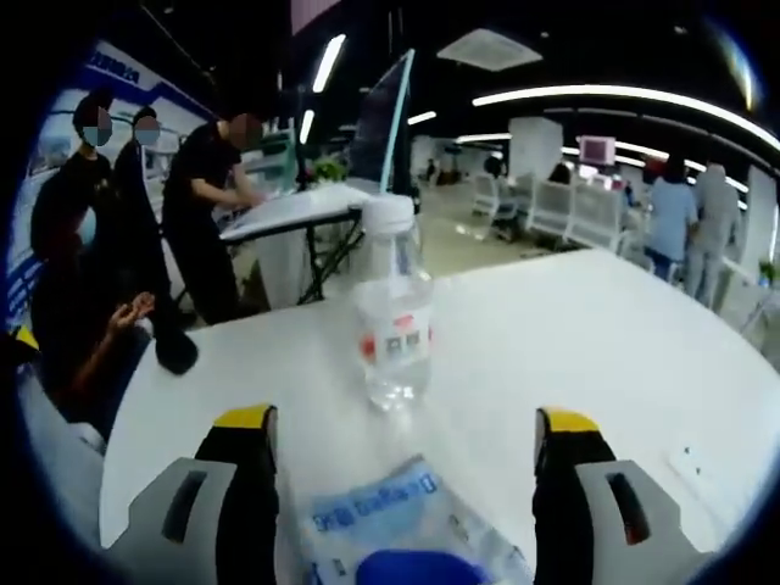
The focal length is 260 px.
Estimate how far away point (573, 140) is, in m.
3.689
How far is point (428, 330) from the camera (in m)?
0.185
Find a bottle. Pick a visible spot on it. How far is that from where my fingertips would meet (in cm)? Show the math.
Where the fingertips would meet: pixel (424, 403), depth ≈ 12.8 cm
Bottle: pixel (391, 293), depth ≈ 16.0 cm
Forward = object depth - fingertip depth = 16.0 - 12.8 = 3.2 cm
Right of the fingertips ≈ -1.8 cm
Down from the fingertips ≈ -5.8 cm
Total distance = √(forward² + right² + down²) = √(3.2² + (-1.8)² + (-5.8)²) = 6.9 cm
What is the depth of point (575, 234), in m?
1.848
